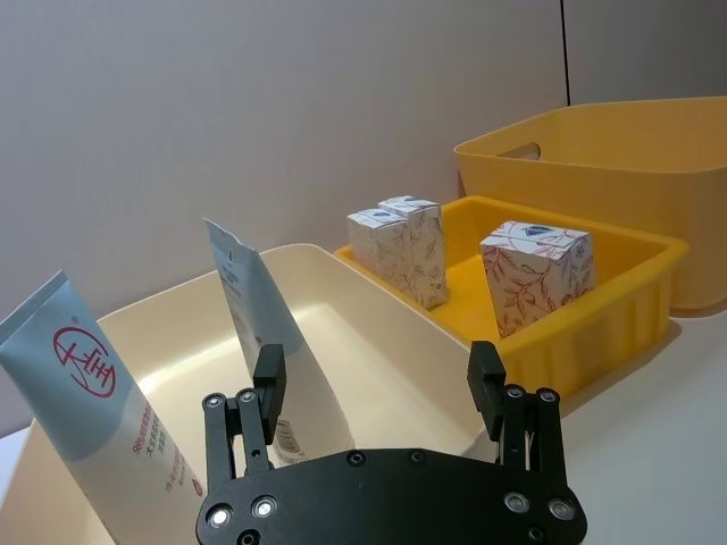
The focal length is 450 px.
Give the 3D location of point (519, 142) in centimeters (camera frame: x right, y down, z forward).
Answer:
(19.7, -16.6, 55.9)

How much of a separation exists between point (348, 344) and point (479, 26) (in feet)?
1.248

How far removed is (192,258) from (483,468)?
0.400 metres

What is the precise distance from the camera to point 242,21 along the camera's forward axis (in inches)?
16.02

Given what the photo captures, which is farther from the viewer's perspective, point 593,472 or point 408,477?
point 593,472

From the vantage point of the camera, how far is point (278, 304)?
0.696 ft

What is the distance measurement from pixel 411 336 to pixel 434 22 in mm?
357

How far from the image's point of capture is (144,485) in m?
0.209

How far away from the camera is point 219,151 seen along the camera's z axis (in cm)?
43.4

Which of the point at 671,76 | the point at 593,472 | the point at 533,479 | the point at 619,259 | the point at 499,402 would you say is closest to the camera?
the point at 533,479

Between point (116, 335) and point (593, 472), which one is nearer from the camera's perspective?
point (593, 472)

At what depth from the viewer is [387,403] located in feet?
1.101

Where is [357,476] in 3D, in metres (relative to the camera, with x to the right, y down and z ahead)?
(-0.001, 0.053, 0.117)

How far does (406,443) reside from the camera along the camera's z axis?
11.77 inches

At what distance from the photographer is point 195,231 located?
44.8cm

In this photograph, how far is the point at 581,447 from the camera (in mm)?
261

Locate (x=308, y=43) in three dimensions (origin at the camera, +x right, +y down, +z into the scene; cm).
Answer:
(-5.3, -22.6, 43.5)

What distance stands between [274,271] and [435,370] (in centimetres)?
24.6

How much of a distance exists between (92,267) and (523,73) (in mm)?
521

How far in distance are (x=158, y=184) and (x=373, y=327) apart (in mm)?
245

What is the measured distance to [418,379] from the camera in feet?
1.072

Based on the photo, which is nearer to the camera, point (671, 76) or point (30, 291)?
point (30, 291)

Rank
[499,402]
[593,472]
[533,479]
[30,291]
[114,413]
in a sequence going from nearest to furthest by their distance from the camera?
1. [533,479]
2. [499,402]
3. [114,413]
4. [593,472]
5. [30,291]
